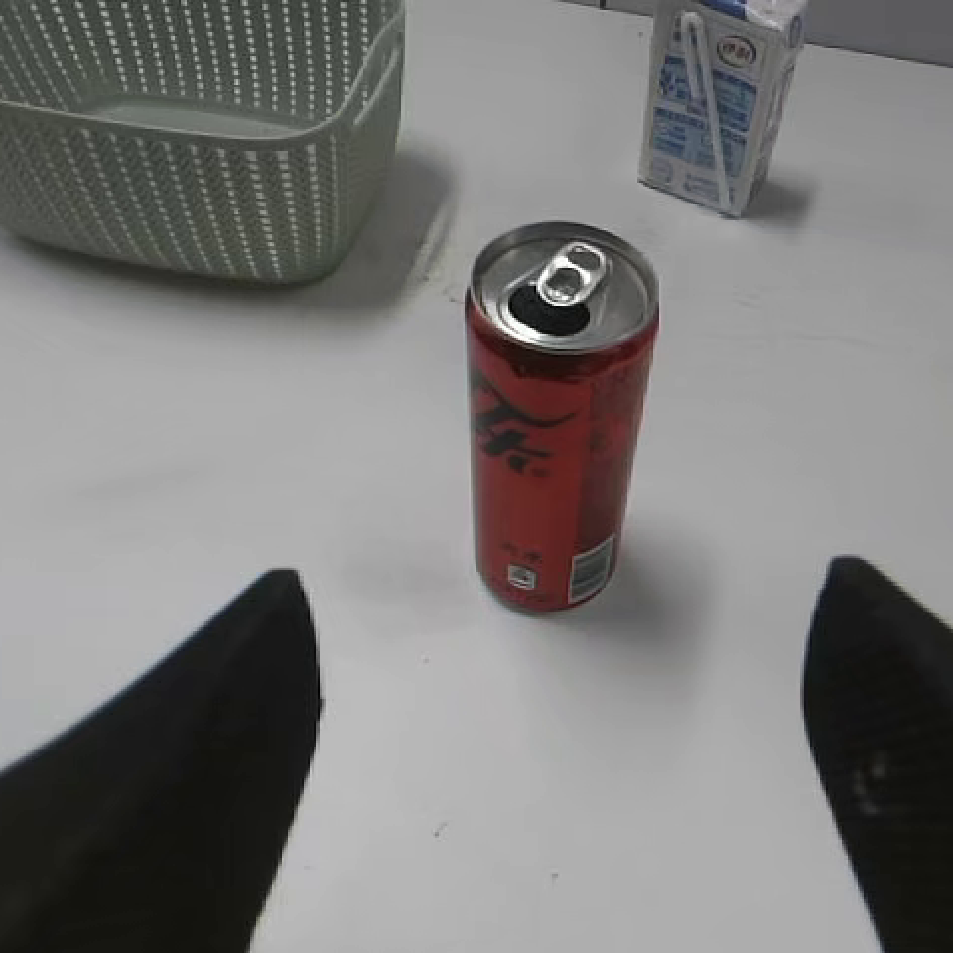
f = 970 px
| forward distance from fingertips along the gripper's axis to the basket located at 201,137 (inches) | 11.5 |
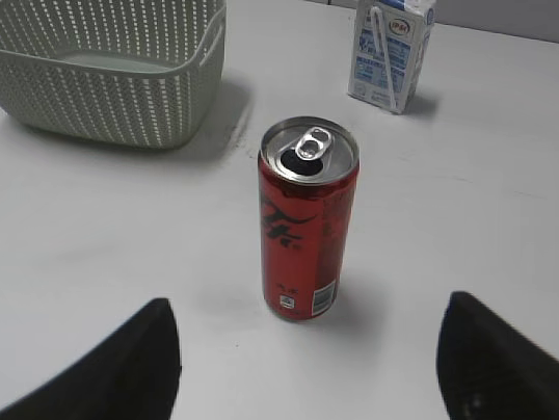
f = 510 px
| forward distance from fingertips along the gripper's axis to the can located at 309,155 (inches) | 6.1 |
